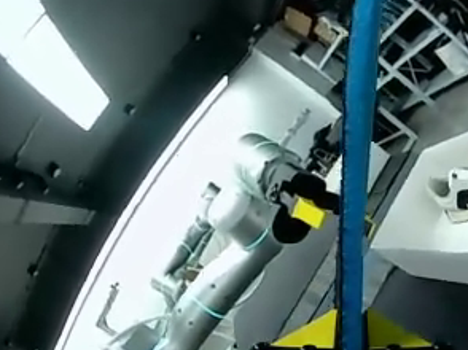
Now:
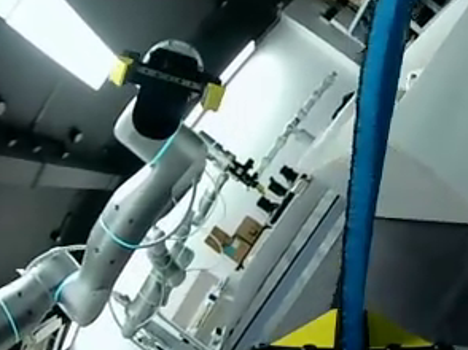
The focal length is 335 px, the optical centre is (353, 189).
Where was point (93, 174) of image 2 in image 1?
[72, 209]
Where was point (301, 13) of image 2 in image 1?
[272, 48]
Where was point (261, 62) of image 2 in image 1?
[234, 97]
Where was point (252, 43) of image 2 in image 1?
[225, 78]
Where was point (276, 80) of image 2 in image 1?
[248, 116]
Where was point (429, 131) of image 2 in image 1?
out of view
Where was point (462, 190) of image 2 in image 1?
out of view
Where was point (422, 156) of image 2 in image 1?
out of view
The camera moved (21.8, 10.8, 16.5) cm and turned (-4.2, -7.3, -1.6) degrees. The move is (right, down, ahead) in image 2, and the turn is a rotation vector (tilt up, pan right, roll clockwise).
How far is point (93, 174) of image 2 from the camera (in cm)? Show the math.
Same point in image 1: (72, 209)
Lens distortion: too large to triangulate
Depth ≈ 322.6 cm
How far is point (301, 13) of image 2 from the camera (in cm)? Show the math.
Same point in image 1: (272, 48)
Lens distortion: too large to triangulate
Depth ≈ 462.6 cm
